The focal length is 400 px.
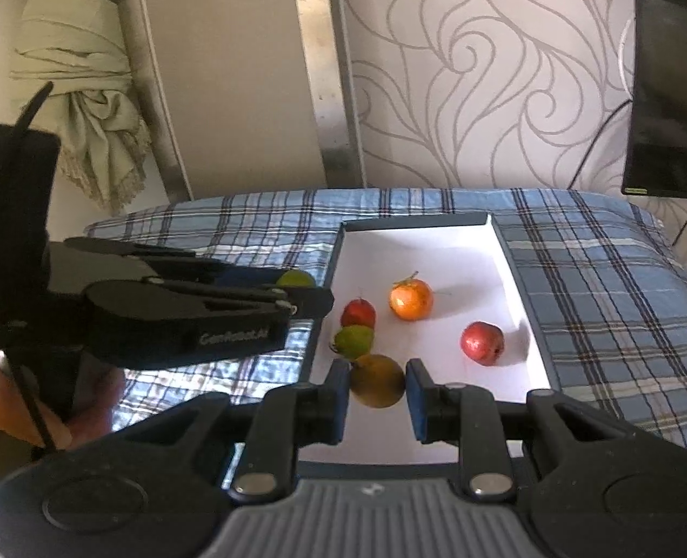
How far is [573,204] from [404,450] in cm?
41.3

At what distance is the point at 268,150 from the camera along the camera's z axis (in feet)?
2.16

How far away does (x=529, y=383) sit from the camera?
0.28 metres

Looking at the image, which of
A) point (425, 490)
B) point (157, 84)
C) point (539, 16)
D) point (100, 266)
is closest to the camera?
point (425, 490)

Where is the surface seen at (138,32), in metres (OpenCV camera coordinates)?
(-0.377, -0.435, 0.549)

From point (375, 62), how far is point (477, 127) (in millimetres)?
201

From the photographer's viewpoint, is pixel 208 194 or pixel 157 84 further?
pixel 208 194

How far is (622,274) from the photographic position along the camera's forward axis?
14.04 inches

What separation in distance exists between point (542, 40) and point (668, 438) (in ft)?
1.91

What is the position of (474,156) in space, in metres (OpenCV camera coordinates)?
(0.223, -0.210, 0.643)

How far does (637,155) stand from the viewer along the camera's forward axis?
1.590ft

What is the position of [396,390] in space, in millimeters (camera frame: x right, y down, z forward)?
(18, 39, 134)

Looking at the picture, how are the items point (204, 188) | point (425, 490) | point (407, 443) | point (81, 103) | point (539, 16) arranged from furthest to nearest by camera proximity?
point (204, 188) > point (81, 103) > point (539, 16) > point (407, 443) > point (425, 490)

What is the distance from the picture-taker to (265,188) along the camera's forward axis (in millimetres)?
703

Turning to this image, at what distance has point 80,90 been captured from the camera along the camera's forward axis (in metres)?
0.52

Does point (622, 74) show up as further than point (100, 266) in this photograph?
Yes

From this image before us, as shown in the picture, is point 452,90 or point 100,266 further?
point 452,90

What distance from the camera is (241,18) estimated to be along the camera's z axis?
52.5 centimetres

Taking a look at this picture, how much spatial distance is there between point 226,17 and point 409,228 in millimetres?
458

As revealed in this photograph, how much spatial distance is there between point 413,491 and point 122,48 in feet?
2.55

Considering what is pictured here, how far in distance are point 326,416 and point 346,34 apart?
0.63 metres

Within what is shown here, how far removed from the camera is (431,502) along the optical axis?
0.05 meters

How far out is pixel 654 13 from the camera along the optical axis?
0.34 m
